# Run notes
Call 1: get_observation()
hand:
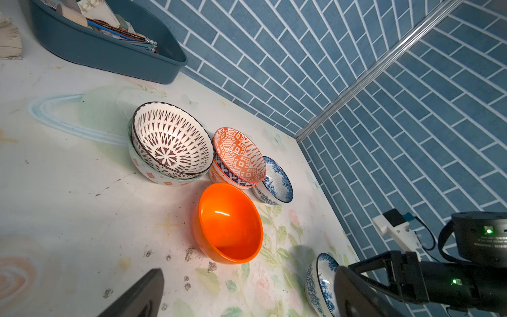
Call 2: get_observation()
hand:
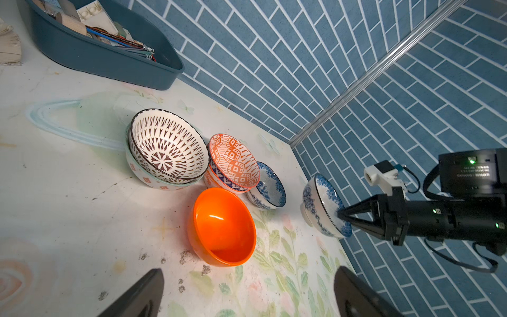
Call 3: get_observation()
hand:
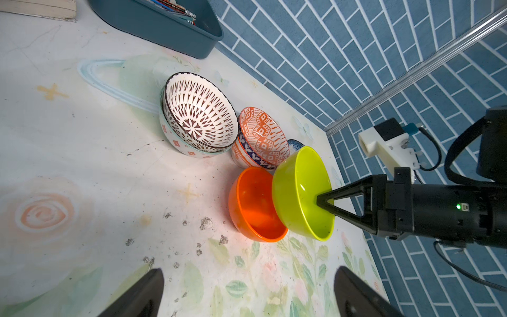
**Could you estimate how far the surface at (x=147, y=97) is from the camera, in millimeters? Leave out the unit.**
279

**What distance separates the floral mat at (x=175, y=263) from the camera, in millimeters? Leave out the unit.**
211

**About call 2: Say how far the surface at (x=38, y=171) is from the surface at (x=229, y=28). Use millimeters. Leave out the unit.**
497

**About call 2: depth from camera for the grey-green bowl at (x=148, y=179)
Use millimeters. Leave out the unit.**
229

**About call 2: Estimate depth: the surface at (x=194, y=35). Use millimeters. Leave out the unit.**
471

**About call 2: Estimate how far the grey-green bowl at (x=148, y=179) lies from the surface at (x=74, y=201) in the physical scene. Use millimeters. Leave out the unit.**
76

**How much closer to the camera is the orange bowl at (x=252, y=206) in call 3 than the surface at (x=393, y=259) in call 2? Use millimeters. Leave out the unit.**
297

